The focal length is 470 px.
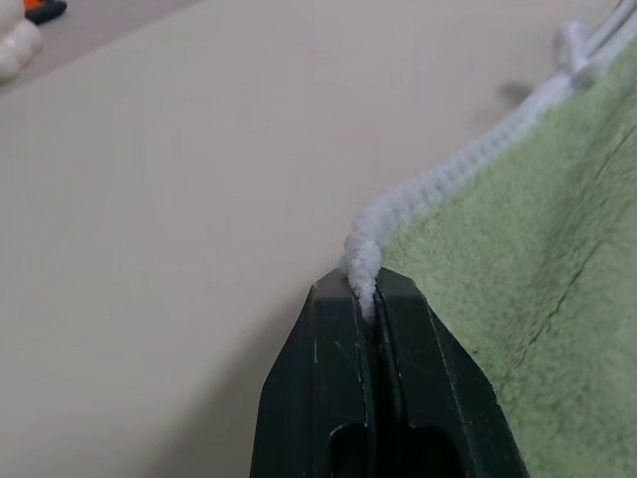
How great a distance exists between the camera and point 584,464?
0.078 m

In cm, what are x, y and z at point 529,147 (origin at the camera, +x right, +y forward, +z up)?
(5.9, 12.9, 2.6)

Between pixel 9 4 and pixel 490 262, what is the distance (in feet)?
1.474

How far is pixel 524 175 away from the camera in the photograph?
121 mm

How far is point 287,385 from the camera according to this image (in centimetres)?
6.4

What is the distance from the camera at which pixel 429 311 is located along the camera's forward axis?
7.4cm

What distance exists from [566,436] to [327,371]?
4.8 centimetres

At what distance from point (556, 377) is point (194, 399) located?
0.092 meters

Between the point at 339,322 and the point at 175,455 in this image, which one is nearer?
the point at 339,322

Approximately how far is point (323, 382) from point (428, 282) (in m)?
0.045

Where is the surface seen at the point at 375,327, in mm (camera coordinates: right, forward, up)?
(9, 76, -14)

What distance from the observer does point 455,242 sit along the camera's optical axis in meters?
0.107

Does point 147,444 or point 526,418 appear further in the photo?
point 147,444

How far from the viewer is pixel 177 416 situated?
12.6cm

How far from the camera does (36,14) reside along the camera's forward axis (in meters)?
0.463

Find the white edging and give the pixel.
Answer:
[375, 222]

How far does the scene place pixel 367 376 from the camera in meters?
0.064

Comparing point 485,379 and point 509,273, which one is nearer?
point 485,379
